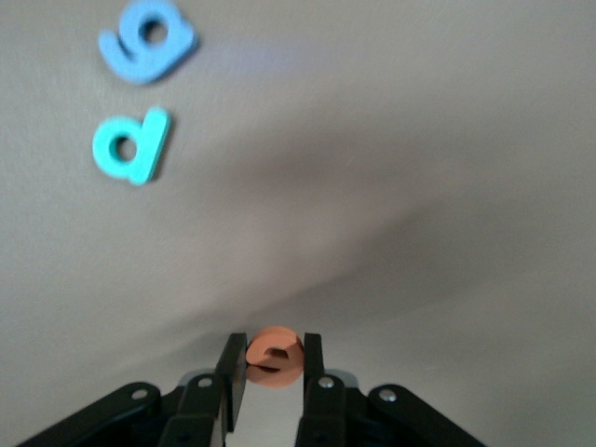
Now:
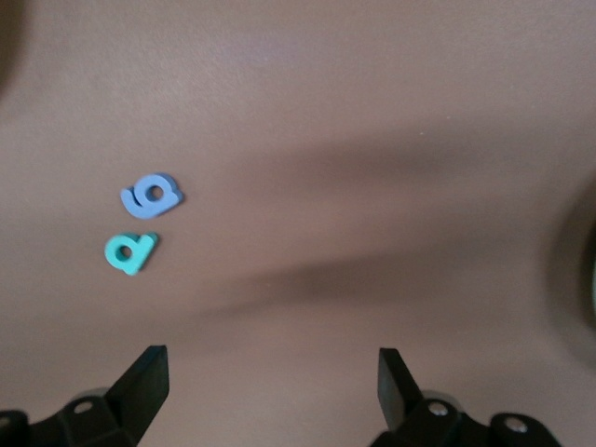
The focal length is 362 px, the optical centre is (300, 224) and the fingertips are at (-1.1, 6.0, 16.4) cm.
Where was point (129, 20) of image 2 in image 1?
out of view
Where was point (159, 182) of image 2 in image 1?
[157, 9]
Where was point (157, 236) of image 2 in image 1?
[169, 114]
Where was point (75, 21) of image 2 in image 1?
out of view
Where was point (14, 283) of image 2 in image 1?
out of view
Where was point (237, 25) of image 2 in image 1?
out of view
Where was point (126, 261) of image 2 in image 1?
[130, 165]
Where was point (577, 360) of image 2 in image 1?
out of view
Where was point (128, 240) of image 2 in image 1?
[126, 126]
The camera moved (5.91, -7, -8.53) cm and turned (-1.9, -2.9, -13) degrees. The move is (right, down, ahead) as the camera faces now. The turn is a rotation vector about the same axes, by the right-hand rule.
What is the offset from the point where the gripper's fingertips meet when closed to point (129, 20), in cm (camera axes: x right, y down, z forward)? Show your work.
Match in image 1: out of view, so can't triangulate
Estimated depth ≈ 20.3 cm
Right of the camera ≈ -9.7 cm
Down from the camera ≈ -11.6 cm
From the fingertips = (right, down, depth) − fingertips = (-9.7, -11.6, 20.3) − (-1.1, 6.0, 16.4) = (-8.6, -17.6, 3.9) cm
If I closed now, would that point be between the fingertips? no
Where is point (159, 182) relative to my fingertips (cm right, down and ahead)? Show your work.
Match in image 1: (157, 9)
Lens distortion: small
Corrected for the turn = (157, 9) rotated by (1.9, 2.9, 13) degrees = (228, -29)
Shift in y = -29 − 182 = -211 px
Pixels from centre = -29 − 224 = -253 px
Depth = (focal length × move down − pixels from centre × move ahead) ÷ shift = (362 × (-7) − (-253) × (-8.53)) ÷ (-211) = (-2534 − 2158.09) ÷ (-211) = -4692.09 ÷ (-211) = 22.2 cm
Right of the camera = (x − centre x) × depth ÷ focal length = (159 − 300) × 22.2 ÷ 362 = -8.6 cm
Down from the camera = (y − centre y) × depth ÷ focal length = (182 − 224) × 22.2 ÷ 362 = -2.6 cm
From the fingertips = (right, down, depth) − fingertips = (-8.6, -2.6, 22.2) − (-1.1, 6.0, 16.4) = (-7.5, -8.6, 5.8) cm
If I closed now, would that point be between the fingertips? no
